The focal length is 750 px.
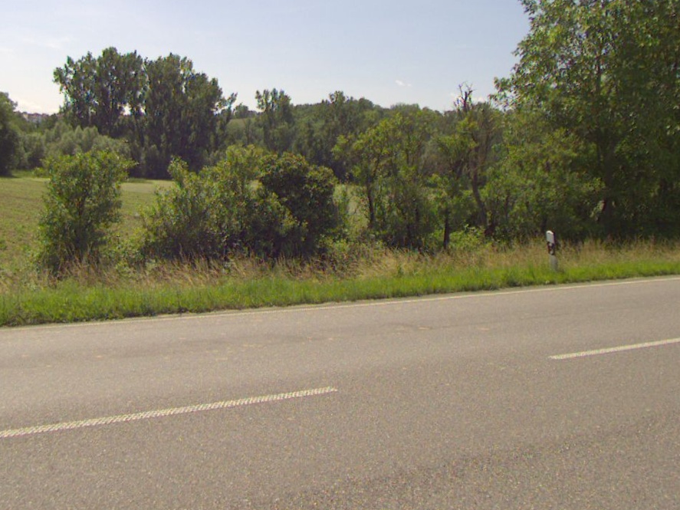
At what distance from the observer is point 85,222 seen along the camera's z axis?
51.8 feet

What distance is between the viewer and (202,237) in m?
18.5

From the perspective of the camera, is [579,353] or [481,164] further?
[481,164]

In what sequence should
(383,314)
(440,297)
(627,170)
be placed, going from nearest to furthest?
(383,314), (440,297), (627,170)

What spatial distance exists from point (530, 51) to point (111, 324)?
2853 cm

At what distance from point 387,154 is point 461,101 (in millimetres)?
3456

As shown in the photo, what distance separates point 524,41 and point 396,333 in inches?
1074

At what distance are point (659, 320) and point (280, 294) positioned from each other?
4963 millimetres

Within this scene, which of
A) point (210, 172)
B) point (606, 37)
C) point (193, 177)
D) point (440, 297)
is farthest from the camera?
point (606, 37)

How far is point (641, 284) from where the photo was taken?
15.0 m

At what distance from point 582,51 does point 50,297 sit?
2658cm

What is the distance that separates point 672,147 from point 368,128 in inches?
591

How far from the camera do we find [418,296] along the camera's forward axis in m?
12.3

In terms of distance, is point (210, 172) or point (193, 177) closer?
point (193, 177)

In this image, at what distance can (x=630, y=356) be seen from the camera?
8307mm

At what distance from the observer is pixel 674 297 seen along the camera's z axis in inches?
521

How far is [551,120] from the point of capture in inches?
1263

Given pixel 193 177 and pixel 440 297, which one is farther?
pixel 193 177

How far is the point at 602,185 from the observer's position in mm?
32009

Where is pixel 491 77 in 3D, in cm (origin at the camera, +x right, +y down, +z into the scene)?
(636, -745, 3425)

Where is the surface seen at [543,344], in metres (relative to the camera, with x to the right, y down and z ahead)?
(2.09, 0.89, 8.68)

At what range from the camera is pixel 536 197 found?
94.6ft

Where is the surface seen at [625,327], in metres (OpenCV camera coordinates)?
(3.38, 0.82, 10.12)
